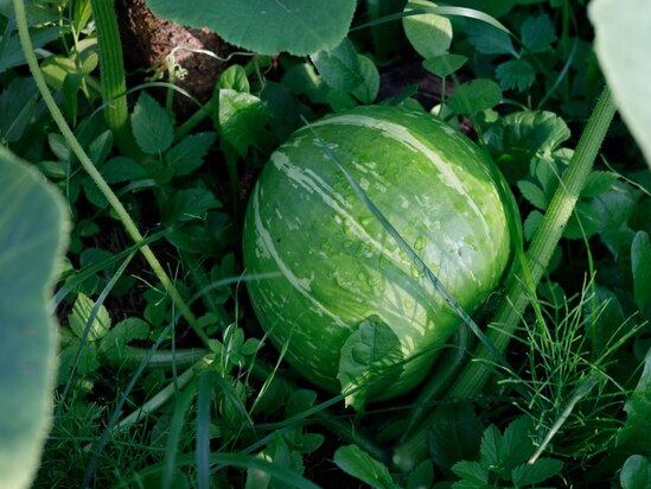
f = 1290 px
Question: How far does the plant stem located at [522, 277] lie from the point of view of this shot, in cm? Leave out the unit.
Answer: 92.4

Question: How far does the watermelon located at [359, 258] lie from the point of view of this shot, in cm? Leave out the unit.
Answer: 88.7

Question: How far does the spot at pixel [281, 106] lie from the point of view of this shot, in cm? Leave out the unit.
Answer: 106.4

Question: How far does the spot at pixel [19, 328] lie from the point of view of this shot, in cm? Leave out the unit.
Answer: 62.2

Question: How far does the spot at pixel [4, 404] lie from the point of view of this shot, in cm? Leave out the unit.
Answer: 61.5

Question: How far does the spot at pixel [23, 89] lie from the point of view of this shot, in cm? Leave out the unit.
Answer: 102.6

